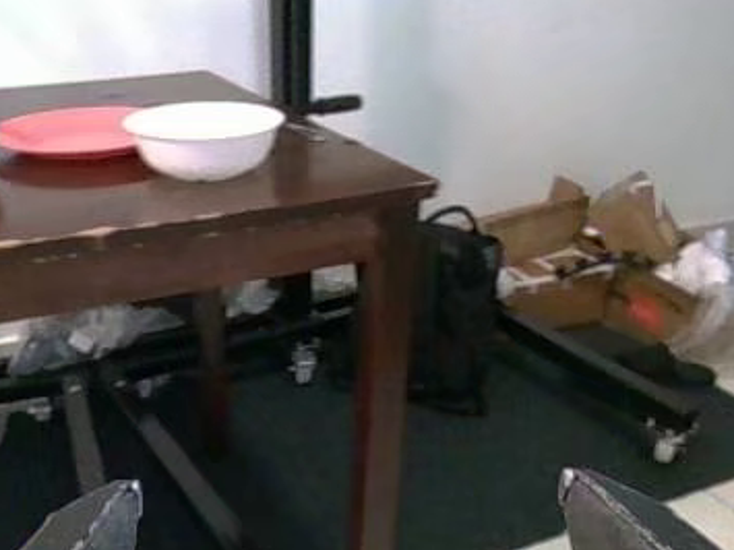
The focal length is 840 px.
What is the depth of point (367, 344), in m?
0.801
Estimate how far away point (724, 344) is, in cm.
164.5
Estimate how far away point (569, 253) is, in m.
1.843
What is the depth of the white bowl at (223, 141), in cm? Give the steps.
Actual size ≈ 12.0 cm
Endpoints: (137, 141), (273, 141)
Size in pixels = 273 - 137 = 136 px
Distance = focal length × actual size / size in pixels = 840 × 12.0 / 136 = 74.1 cm
